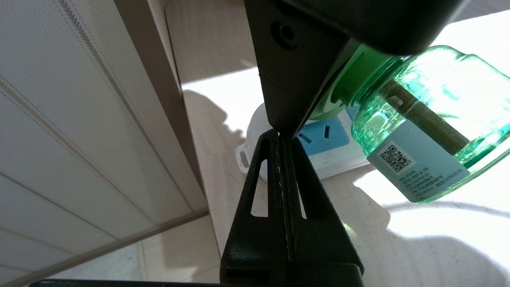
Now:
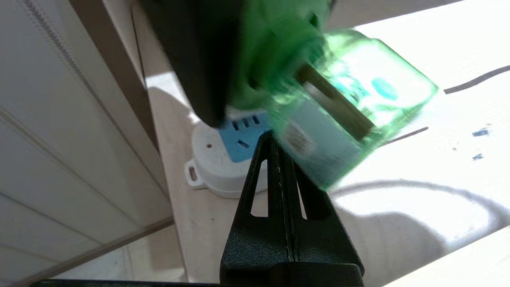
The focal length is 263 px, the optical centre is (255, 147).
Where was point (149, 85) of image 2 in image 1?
[184, 89]
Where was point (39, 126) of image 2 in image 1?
[65, 123]
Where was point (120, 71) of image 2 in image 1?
[158, 78]
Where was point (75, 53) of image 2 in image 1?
[105, 52]
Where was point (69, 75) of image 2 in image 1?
[97, 74]
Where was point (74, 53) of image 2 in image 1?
[104, 52]
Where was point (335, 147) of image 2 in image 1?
moved
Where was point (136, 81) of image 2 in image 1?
[172, 88]
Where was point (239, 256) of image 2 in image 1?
on the gripper
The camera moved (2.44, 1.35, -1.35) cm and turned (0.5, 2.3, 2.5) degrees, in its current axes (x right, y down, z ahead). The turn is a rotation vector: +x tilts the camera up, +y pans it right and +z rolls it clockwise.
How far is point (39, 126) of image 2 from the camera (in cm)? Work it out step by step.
In image 1: (65, 123)
Lens distortion: small
With the camera's turn undone = (65, 123) rotated by (-0.5, -2.3, -2.5) degrees = (48, 133)
Disparity in x = 48 − 39 = 9 px, too small to triangulate
Depth by eye ≈ 41.8 cm
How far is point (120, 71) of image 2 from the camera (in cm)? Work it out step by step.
In image 1: (158, 78)
Lens distortion: small
With the camera's turn undone = (158, 78) rotated by (-0.5, -2.3, -2.5) degrees = (143, 84)
Disparity in x = 143 − 120 = 23 px
Pixels from centre = 143 − 255 = -112 px
Depth = (focal length × move right − pixels from centre × move ahead) / disparity = (263 × 2.44 − (-112) × (-1.35)) / 23 = (641.72 − 151.2) / 23 = 490.52 / 23 = 21.3 cm
